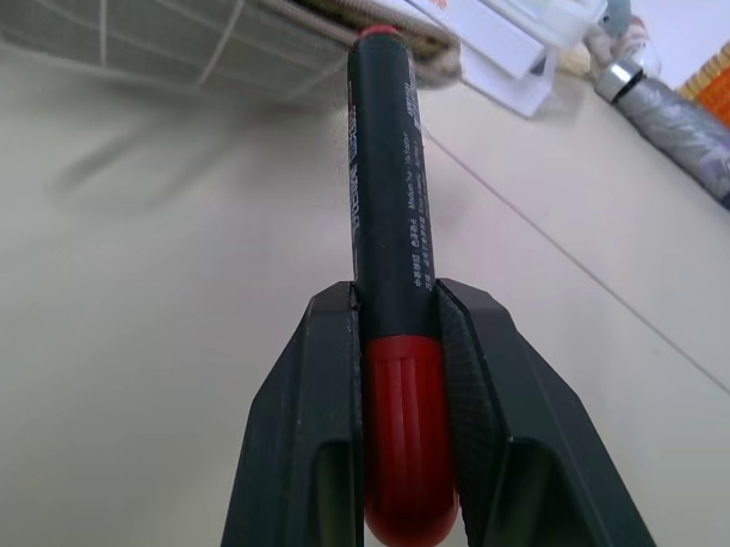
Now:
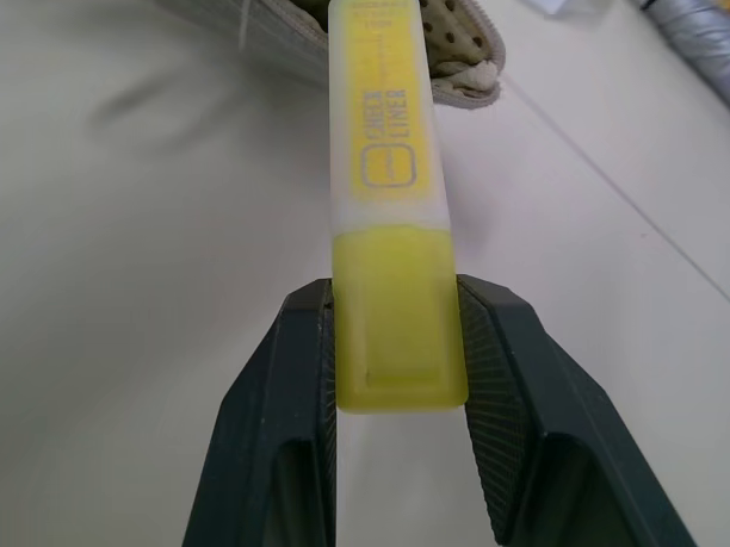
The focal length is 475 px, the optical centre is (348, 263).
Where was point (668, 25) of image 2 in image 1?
[640, 118]
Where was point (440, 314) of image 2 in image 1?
moved
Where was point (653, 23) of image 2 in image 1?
[623, 116]
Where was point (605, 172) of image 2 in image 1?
[608, 281]
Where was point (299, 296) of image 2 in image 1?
on the gripper
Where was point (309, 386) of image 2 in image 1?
on the gripper
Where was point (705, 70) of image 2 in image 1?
[683, 161]
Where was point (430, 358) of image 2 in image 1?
moved
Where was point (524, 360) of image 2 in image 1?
on the gripper
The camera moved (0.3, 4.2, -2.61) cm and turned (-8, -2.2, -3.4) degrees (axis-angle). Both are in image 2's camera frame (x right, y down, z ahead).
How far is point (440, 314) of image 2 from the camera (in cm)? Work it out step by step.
In image 1: it moved, so can't triangulate
Depth ≈ 8.7 cm
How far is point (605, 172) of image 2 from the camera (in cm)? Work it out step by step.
In image 1: (608, 281)
Lens distortion: small
Corrected for the turn = (608, 281) rotated by (8, 2.2, 3.4) degrees = (633, 231)
Parallax in y = 231 − 172 = 59 px
Pixels from centre = 231 − 263 = -32 px
Depth = (focal length × move down − pixels from centre × move ahead) / parallax = (475 × 4.2 − (-32) × (-2.61)) / 59 = (1995 − 83.52) / 59 = 1911.48 / 59 = 32.4 cm
